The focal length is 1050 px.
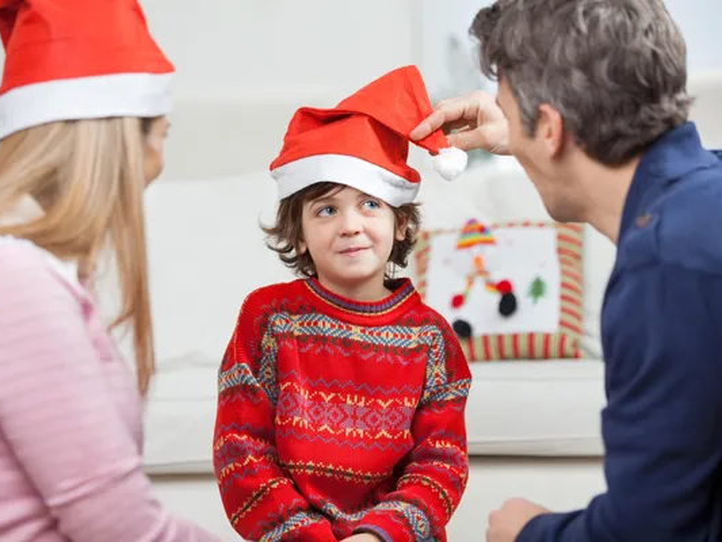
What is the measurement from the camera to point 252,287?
325cm

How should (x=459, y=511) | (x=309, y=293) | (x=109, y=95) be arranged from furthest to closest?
(x=459, y=511), (x=309, y=293), (x=109, y=95)

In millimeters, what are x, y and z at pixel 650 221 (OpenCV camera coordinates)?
(349, -59, 1272)

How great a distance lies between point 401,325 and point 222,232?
1528 millimetres

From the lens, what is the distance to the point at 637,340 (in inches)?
48.9

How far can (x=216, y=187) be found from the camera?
3.42 meters

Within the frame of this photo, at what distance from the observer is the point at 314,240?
1.87 meters

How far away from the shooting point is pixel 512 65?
1494mm

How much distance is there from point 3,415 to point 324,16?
11.6 feet

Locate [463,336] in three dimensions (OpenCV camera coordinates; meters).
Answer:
(0.31, 0.20, 3.21)

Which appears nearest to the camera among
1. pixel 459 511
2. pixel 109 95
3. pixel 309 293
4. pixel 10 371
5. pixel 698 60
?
pixel 10 371

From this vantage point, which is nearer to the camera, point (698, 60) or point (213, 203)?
point (213, 203)

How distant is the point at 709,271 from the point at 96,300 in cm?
74

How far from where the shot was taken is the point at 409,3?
4.49 metres

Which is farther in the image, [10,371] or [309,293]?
[309,293]

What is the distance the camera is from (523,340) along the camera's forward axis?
10.6 ft

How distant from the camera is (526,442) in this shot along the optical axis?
3024mm

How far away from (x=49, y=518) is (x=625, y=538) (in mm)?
687

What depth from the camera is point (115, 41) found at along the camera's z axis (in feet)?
4.55

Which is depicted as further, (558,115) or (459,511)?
(459,511)

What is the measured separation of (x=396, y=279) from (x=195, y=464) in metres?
1.23

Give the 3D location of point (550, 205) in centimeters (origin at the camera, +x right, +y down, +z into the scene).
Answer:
(28, -10, 154)

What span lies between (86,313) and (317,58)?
335 cm
